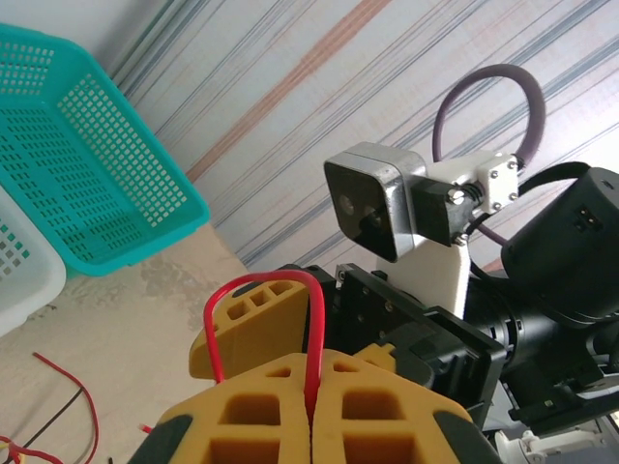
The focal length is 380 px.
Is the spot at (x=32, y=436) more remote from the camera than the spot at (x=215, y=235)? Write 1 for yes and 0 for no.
0

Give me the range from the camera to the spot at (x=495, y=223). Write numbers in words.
seventy centimetres

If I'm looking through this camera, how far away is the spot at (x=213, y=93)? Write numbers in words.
seventy-six centimetres

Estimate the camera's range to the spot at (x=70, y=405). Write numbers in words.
forty centimetres

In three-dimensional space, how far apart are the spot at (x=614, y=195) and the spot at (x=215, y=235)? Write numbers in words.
sixty-eight centimetres

